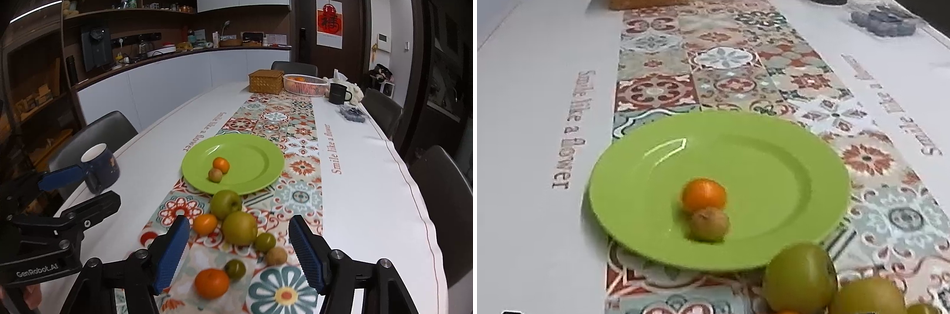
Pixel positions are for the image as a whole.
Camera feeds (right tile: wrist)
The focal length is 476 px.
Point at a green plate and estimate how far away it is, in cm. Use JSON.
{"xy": [772, 153], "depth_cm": 45.3}
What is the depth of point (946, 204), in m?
0.39
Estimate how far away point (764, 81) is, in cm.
60.0
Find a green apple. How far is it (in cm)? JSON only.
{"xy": [800, 277], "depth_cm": 28.3}
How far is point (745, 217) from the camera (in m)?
0.39
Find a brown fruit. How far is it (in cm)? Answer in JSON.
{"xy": [710, 224], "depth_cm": 35.3}
